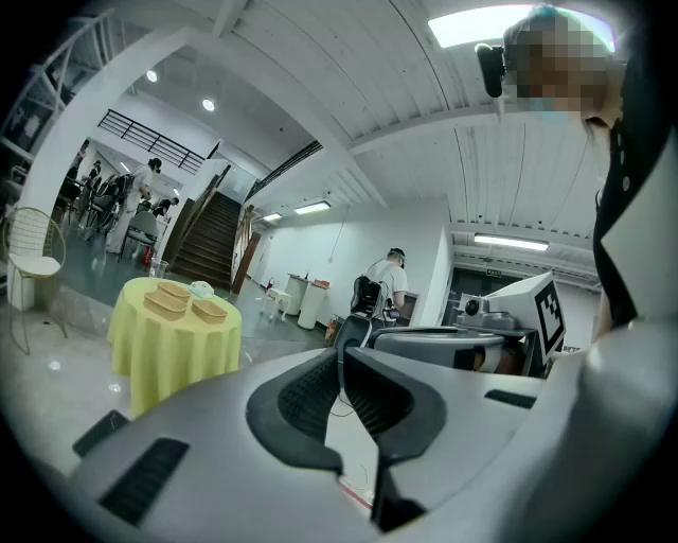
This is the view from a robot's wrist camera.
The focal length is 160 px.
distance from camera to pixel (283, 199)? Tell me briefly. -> About 3.93 meters.
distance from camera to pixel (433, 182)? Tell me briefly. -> About 1.89 meters.
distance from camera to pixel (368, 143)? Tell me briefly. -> About 1.55 meters.
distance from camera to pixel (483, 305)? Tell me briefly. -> About 0.14 meters.
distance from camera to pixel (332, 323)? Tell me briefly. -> About 2.46 meters.
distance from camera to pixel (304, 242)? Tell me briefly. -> About 3.91 meters.
